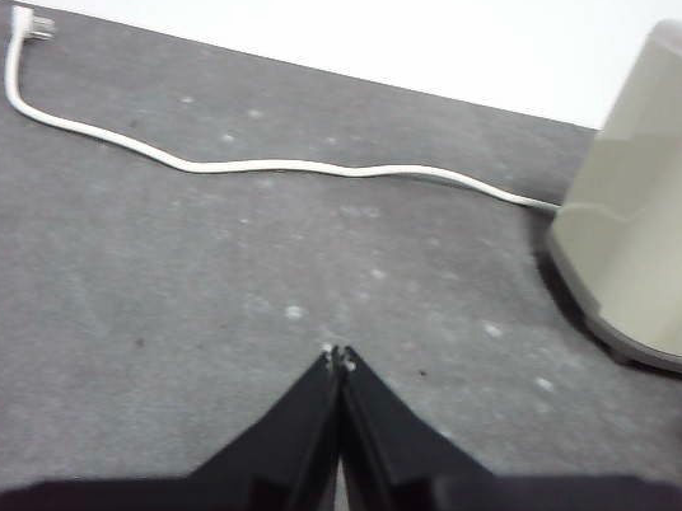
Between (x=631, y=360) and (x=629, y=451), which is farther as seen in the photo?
(x=631, y=360)

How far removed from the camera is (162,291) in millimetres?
316

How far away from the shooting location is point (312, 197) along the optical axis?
0.445m

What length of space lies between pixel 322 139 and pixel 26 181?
10.31 inches

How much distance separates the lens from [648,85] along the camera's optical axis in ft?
1.117

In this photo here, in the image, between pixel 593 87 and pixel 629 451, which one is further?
pixel 593 87

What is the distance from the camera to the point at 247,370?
0.284m

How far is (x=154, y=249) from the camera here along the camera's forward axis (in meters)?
0.346

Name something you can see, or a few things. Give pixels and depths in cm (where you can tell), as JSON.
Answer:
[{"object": "toaster", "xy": [667, 211], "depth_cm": 31.2}, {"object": "white power cord", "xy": [242, 164]}]

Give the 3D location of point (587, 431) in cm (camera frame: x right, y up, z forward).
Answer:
(12.8, -9.2, 30.3)

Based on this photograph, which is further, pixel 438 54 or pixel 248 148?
pixel 438 54

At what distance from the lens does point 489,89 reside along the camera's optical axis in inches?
30.52

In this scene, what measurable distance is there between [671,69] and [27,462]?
366 millimetres

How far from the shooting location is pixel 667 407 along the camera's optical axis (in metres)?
0.335

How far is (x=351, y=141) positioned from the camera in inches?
21.99

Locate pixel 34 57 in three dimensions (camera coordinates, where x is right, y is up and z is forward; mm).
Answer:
(-287, 186, 543)

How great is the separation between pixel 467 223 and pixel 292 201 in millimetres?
146

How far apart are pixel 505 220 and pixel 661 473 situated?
0.797ft
